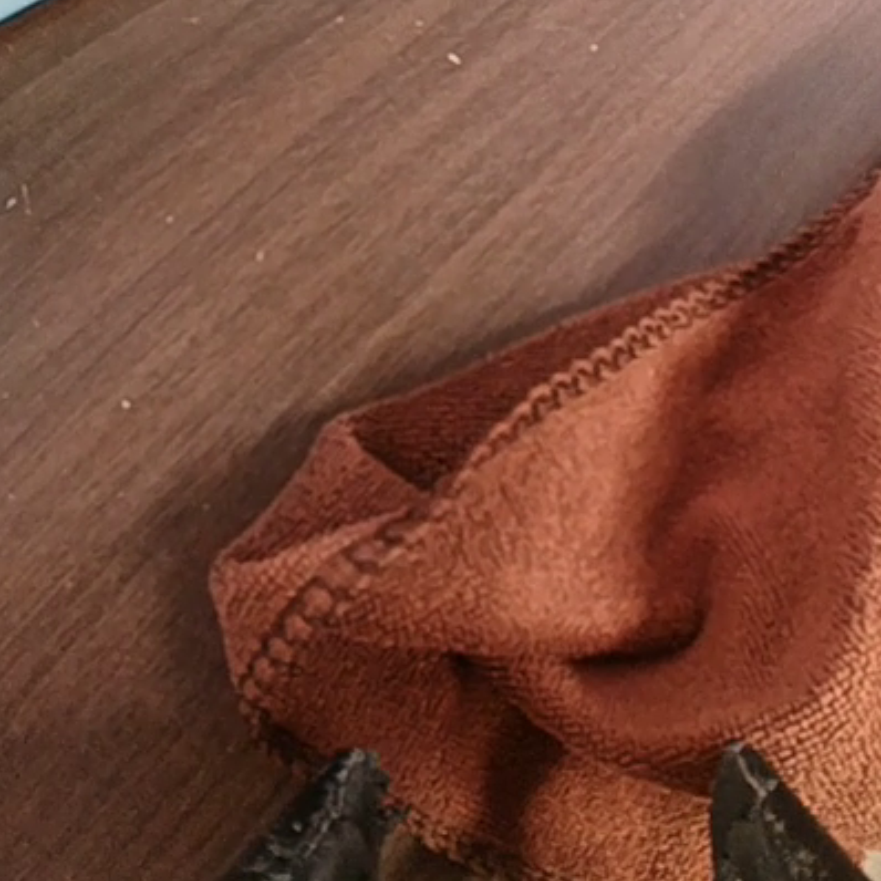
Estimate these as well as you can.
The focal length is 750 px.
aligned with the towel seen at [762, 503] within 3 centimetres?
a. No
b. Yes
a
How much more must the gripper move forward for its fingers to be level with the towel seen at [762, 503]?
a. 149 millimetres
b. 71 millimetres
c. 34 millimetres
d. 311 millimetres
c
